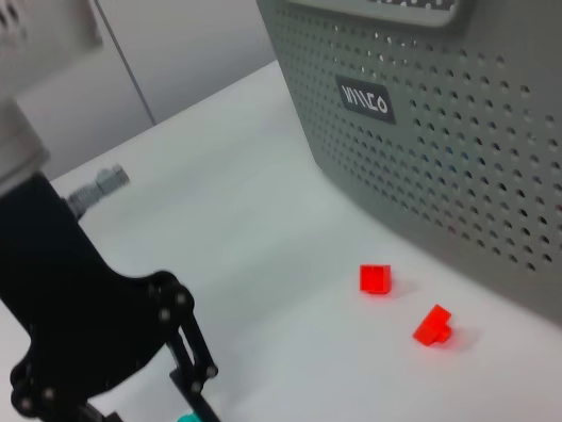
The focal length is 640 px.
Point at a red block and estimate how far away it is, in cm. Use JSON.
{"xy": [376, 276], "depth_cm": 38.3}
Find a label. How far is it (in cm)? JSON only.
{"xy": [366, 98], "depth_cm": 35.2}
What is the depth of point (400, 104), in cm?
32.2
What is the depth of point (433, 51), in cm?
27.4
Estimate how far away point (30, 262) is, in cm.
24.0
